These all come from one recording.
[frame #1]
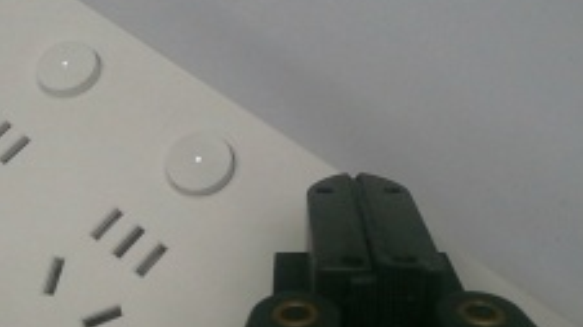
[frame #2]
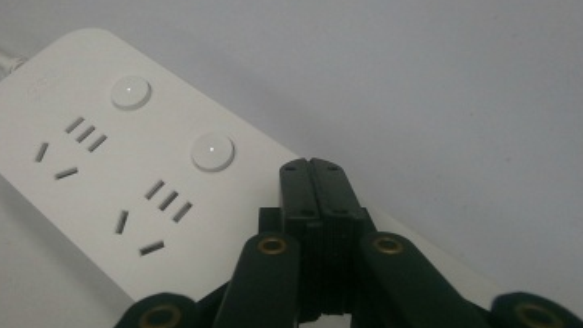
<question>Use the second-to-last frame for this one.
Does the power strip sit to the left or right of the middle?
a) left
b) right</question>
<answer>a</answer>
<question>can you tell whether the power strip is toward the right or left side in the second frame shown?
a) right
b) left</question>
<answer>b</answer>
